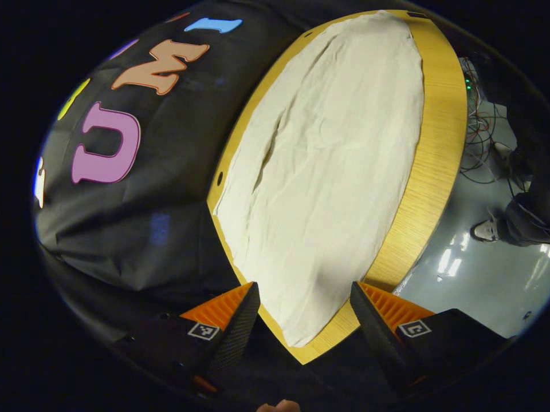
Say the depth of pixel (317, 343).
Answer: 15.1 cm or so.
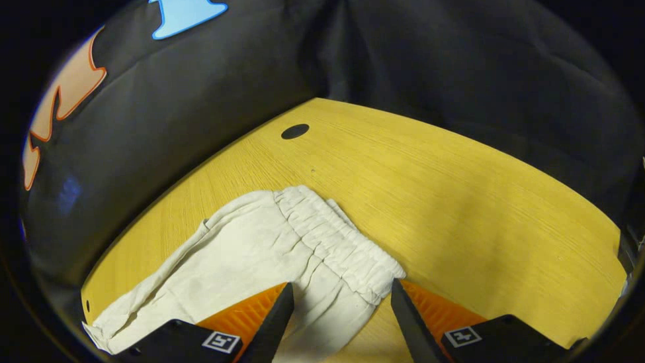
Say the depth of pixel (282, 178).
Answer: 28.8 cm or so.
